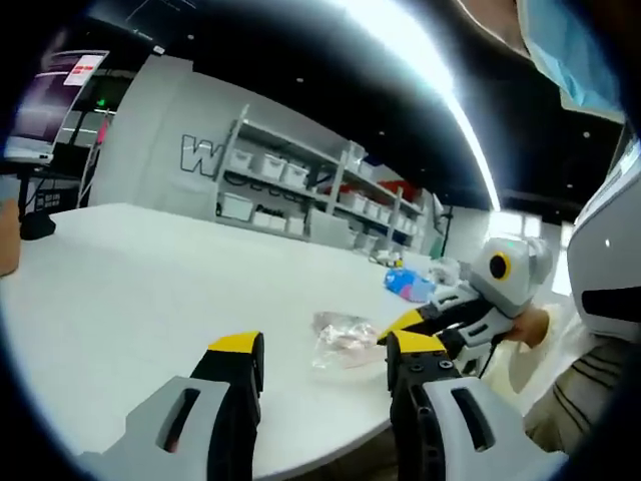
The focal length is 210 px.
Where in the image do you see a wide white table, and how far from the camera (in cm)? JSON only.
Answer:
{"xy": [150, 270], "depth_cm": 23.6}

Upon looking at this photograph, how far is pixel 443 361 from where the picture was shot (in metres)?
0.068

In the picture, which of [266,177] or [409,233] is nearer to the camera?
[266,177]

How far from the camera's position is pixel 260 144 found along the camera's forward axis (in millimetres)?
2750

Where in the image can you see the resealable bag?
[340,339]

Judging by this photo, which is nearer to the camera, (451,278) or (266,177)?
(451,278)

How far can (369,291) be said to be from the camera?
0.520m

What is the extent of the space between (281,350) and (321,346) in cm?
4.4

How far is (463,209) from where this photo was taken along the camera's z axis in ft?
15.876

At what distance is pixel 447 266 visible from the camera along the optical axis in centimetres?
101.0

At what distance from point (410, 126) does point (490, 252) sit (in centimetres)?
358.2

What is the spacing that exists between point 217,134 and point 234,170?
889 mm

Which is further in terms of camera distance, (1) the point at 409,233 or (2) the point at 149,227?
(1) the point at 409,233

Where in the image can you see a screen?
(45,105)

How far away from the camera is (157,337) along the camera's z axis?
0.407ft

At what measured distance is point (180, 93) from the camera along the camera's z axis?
1853 mm

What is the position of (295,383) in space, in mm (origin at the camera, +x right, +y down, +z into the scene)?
(-23, 114, 140)

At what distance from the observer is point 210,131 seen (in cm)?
231.5

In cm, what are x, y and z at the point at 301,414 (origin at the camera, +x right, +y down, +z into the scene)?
(-1.5, 11.8, 10.7)

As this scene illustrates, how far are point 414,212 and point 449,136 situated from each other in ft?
8.941
